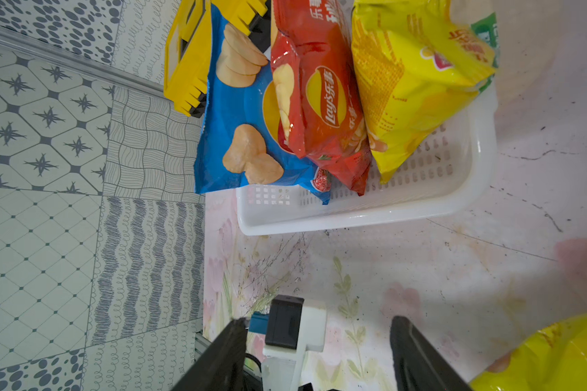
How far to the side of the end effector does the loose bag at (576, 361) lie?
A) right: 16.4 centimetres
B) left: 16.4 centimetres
A
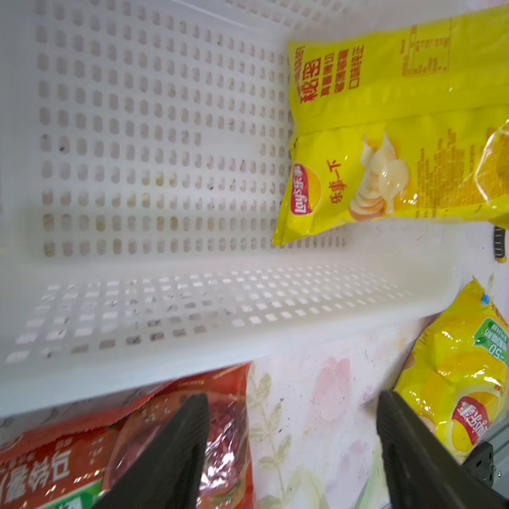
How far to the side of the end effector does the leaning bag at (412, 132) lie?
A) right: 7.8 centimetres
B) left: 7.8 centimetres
A
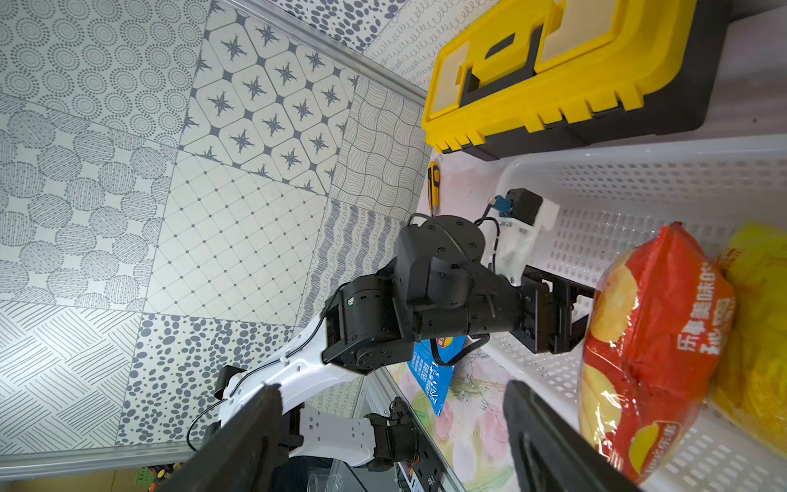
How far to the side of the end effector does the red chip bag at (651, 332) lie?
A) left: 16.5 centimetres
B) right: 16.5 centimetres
B
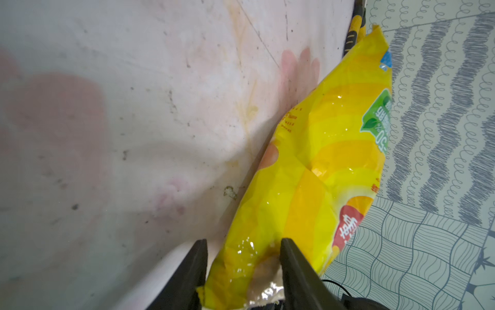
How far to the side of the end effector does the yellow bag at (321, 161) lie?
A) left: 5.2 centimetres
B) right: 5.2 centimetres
B
